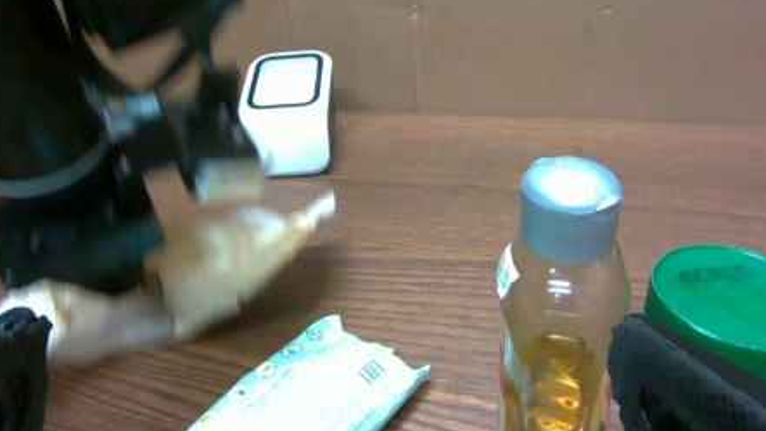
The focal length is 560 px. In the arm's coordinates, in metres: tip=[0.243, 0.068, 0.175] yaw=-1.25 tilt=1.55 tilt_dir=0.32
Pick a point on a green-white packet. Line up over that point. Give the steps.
Green-white packet: at (319, 398)
Where the gripper would land: below the picture
Offset right in the picture ≈ -0.030 m
Offset up in the picture ≈ 0.124 m
Picture right, in the arm's axes = (cos(yaw), sin(yaw)) = (cos(-1.25), sin(-1.25)) = (0.315, -0.949)
Picture up, in the arm's axes = (-sin(yaw), cos(yaw)) = (0.949, 0.315)
Move = offset right * picture right + offset up * picture up = -0.030 * (0.315, -0.949) + 0.124 * (0.949, 0.315) = (0.108, 0.068) m
Goal = tip + move = (0.243, 0.068) + (0.108, 0.068) = (0.351, 0.136) m
Distance to move = sqrt(0.108^2 + 0.068^2) = 0.128 m
Lined up to begin with (within 0.02 m)? 0.128 >= 0.02, so no
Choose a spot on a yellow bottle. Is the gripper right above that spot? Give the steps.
Yellow bottle: at (564, 291)
Where the gripper would land: below the picture
Offset right in the picture ≈ 0.065 m
Offset up in the picture ≈ 0.070 m
Picture right, in the arm's axes = (cos(yaw), sin(yaw)) = (cos(-1.25), sin(-1.25)) = (0.315, -0.949)
Picture up, in the arm's axes = (-sin(yaw), cos(yaw)) = (0.949, 0.315)
Move = offset right * picture right + offset up * picture up = 0.065 * (0.315, -0.949) + 0.070 * (0.949, 0.315) = (0.087, -0.040) m
Goal = tip + move = (0.243, 0.068) + (0.087, -0.040) = (0.330, 0.028) m
Distance to move = sqrt(0.087^2 + (-0.040)^2) = 0.096 m
Lined up (within 0.02 m)? 0.096 >= 0.02, so no
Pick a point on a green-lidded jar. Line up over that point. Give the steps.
Green-lidded jar: at (730, 295)
Where the gripper would land: below the picture
Offset right in the picture ≈ 0.152 m
Offset up in the picture ≈ 0.112 m
Picture right, in the arm's axes = (cos(yaw), sin(yaw)) = (cos(-1.25), sin(-1.25)) = (0.315, -0.949)
Picture up, in the arm's axes = (-sin(yaw), cos(yaw)) = (0.949, 0.315)
Move = offset right * picture right + offset up * picture up = 0.152 * (0.315, -0.949) + 0.112 * (0.949, 0.315) = (0.154, -0.109) m
Goal = tip + move = (0.243, 0.068) + (0.154, -0.109) = (0.397, -0.041) m
Distance to move = sqrt(0.154^2 + (-0.109)^2) = 0.189 m
Lined up to begin with (within 0.02 m)? 0.189 >= 0.02, so no
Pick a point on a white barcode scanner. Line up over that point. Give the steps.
White barcode scanner: at (287, 109)
Where the gripper would land: below the picture
Offset right in the picture ≈ -0.068 m
Offset up in the picture ≈ 0.418 m
Picture right, in the arm's axes = (cos(yaw), sin(yaw)) = (cos(-1.25), sin(-1.25)) = (0.315, -0.949)
Picture up, in the arm's axes = (-sin(yaw), cos(yaw)) = (0.949, 0.315)
Move = offset right * picture right + offset up * picture up = -0.068 * (0.315, -0.949) + 0.418 * (0.949, 0.315) = (0.375, 0.196) m
Goal = tip + move = (0.243, 0.068) + (0.375, 0.196) = (0.618, 0.264) m
Distance to move = sqrt(0.375^2 + 0.196^2) = 0.423 m
Lined up to begin with (within 0.02 m)? 0.423 >= 0.02, so no
